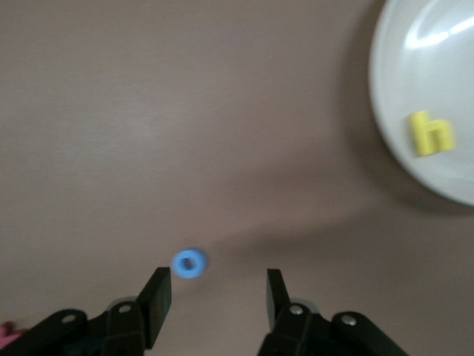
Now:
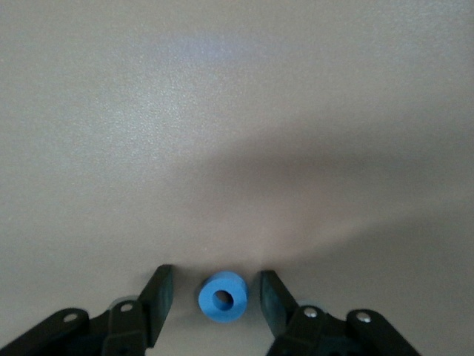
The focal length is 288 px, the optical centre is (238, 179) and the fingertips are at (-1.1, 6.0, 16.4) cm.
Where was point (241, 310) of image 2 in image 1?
[201, 270]
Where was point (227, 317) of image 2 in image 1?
[190, 274]
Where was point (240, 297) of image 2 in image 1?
[199, 261]
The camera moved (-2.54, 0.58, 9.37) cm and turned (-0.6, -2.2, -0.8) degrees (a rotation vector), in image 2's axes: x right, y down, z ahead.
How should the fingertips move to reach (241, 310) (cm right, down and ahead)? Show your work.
Same point in image 1: (201, 270)
Lens distortion: small
Without the rotation = (201, 270) rotated by (0.6, 2.2, 0.8) degrees = (211, 266)
Parallax in y = 266 − 310 = -44 px
Pixels from centre = 266 − 179 = 87 px
Depth = (focal length × move down − pixels from centre × move ahead) / parallax = (288 × 0.58 − 87 × 9.37) / (-44) = (167.04 − 815.19) / (-44) = -648.15 / (-44) = 14.7 cm
Right of the camera = (x − centre x) × depth / focal length = (241 − 238) × 14.7 / 288 = 0.2 cm
Down from the camera = (y − centre y) × depth / focal length = (310 − 179) × 14.7 / 288 = 6.7 cm
Offset = (right, down, depth) − fingertips = (0.2, 6.7, 14.7) − (-1.1, 6.0, 16.4) = (1.3, 0.7, -1.7) cm
Would closing now pinch that exact spot? yes
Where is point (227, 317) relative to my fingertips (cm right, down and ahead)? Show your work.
Same point in image 1: (190, 274)
Lens distortion: small
Without the rotation = (190, 274) rotated by (0.6, 2.2, 0.8) degrees = (200, 270)
Parallax in y = 270 − 317 = -47 px
Pixels from centre = 270 − 179 = 91 px
Depth = (focal length × move down − pixels from centre × move ahead) / parallax = (288 × 0.58 − 91 × 9.37) / (-47) = (167.04 − 852.67) / (-47) = -685.63 / (-47) = 14.6 cm
Right of the camera = (x − centre x) × depth / focal length = (227 − 238) × 14.6 / 288 = -0.6 cm
Down from the camera = (y − centre y) × depth / focal length = (317 − 179) × 14.6 / 288 = 7.0 cm
Offset = (right, down, depth) − fingertips = (-0.6, 7.0, 14.6) − (-1.1, 6.0, 16.4) = (0.5, 1.0, -1.8) cm
Would closing now pinch that exact spot? yes
